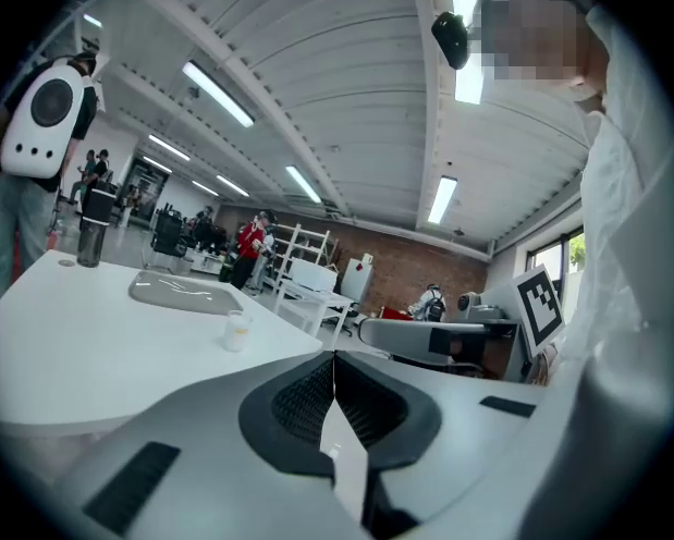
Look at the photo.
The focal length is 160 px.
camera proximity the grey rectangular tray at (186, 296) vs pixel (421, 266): grey rectangular tray at (186, 296)
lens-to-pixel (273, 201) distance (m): 4.88
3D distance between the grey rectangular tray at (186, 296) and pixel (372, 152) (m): 2.78
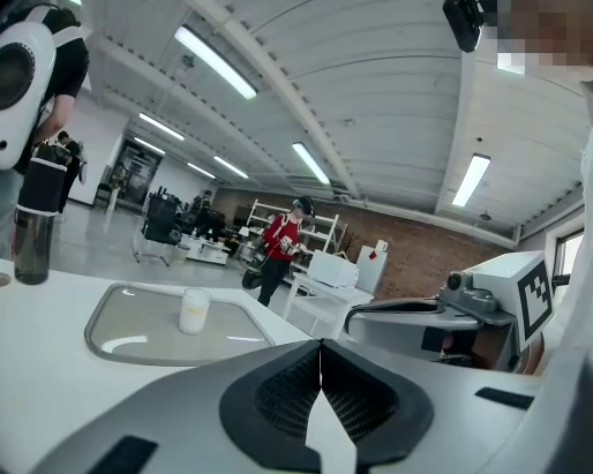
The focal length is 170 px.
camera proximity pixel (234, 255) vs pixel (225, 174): pixel (234, 255)
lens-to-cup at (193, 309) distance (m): 0.30
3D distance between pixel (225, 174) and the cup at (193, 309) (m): 6.02
